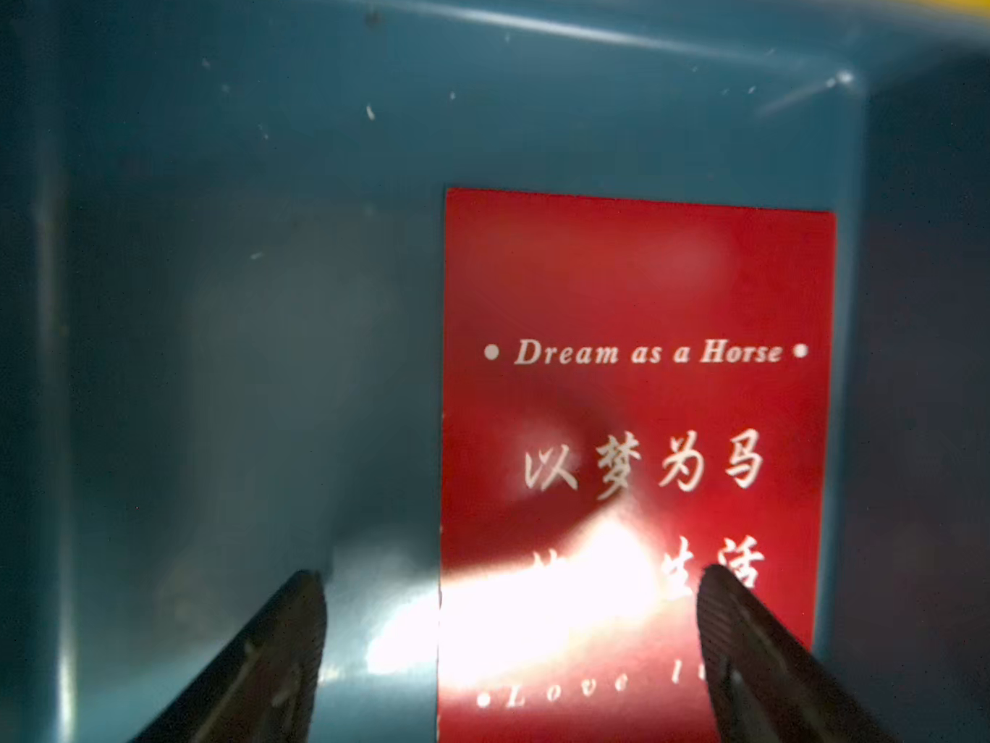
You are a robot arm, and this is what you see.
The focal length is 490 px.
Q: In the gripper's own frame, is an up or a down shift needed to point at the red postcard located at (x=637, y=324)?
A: The gripper should go up.
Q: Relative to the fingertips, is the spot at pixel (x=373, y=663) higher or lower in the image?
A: The spot at pixel (x=373, y=663) is lower in the image.
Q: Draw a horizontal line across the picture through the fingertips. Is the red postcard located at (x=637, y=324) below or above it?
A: In the picture, the red postcard located at (x=637, y=324) is above the fingertips.
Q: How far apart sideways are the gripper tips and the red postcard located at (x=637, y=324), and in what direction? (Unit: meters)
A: Best guess: 0.032 m to the right.
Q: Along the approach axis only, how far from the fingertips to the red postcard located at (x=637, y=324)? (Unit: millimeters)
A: Roughly 35 mm.
